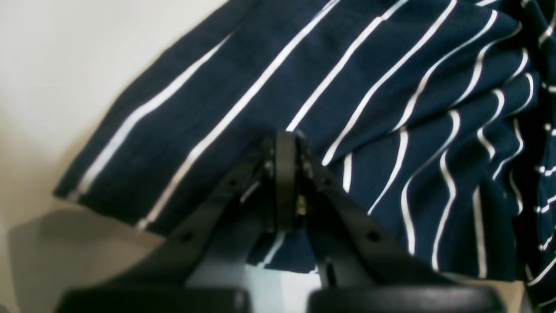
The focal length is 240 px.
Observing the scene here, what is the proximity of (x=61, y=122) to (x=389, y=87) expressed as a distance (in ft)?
0.546

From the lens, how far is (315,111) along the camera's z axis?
130mm

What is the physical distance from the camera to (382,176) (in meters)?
0.139

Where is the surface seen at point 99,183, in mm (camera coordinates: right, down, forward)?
(-80, 11, 102)

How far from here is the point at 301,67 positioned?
0.131m

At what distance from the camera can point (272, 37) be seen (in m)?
0.127

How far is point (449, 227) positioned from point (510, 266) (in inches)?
2.08

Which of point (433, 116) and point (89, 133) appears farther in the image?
point (433, 116)

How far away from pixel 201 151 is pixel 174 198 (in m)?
0.025

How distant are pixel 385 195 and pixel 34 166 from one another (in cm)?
17.0

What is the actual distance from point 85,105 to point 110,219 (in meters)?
0.050

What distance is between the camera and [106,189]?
103mm

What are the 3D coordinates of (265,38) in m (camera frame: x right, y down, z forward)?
(-0.009, -0.065, 0.126)

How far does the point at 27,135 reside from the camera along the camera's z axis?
3.69 inches

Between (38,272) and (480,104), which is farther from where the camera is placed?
(480,104)

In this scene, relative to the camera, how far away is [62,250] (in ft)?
0.322

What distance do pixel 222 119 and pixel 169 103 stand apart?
0.083ft

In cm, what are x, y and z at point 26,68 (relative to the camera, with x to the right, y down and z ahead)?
(-10.3, -3.6, 9.2)

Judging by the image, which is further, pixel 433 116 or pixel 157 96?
pixel 433 116

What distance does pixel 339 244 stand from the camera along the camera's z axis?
7.0cm

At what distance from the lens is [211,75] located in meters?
0.119
